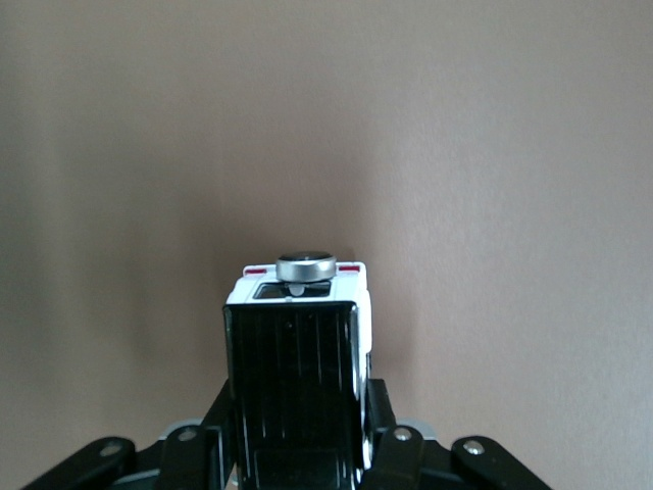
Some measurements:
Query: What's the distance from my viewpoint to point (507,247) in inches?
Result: 6.4 in
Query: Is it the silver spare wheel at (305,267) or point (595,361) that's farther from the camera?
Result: Point (595,361)
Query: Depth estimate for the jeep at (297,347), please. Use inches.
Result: 4.7 in
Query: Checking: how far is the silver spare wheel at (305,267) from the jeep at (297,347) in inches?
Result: 1.0 in
